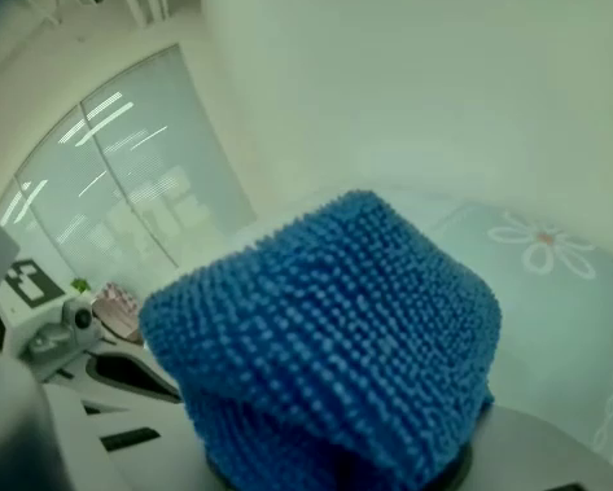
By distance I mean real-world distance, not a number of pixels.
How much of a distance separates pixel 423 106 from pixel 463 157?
0.391 ft

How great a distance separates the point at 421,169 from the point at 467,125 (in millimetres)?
136

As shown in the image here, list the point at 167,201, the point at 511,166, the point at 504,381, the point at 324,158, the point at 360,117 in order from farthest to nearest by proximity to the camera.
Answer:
the point at 167,201 > the point at 324,158 > the point at 360,117 > the point at 511,166 > the point at 504,381

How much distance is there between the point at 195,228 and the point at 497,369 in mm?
2099

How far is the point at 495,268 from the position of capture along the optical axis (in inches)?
6.03

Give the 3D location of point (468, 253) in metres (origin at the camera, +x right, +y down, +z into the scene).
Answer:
(0.193, 0.003, 0.187)

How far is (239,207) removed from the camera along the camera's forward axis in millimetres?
1950

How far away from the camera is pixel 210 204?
1.83m

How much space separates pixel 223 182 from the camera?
6.028 ft

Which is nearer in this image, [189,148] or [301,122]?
[301,122]

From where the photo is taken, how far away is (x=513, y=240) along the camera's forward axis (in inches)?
6.61

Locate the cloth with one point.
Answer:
[327,327]

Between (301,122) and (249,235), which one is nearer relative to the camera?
(249,235)

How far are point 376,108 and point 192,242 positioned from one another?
1.89 m

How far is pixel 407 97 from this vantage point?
12.04 inches

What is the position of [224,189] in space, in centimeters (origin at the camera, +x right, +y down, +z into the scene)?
(-78.3, -53.9, 185.9)

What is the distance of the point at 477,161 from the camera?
0.24 m

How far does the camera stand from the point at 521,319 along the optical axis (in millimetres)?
101
